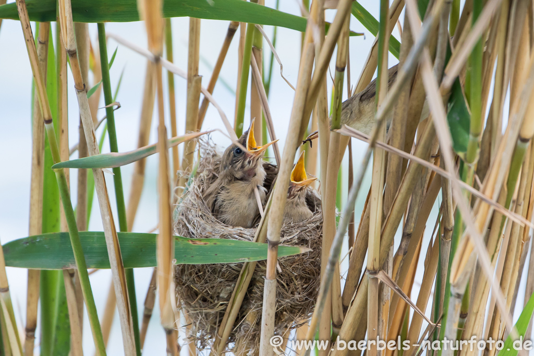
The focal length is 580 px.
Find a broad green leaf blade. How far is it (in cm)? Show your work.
Location: (132, 250)
Edges: (3, 250), (307, 250)
Size in pixels = 307 − 3 = 304 px
Physical size ≈ 14.5 cm
Depth = focal length × physical size / size in pixels = 580 × 14.5 / 304 = 27.7 cm
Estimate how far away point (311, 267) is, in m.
0.379
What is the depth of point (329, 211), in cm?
26.6
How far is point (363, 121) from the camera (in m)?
0.335
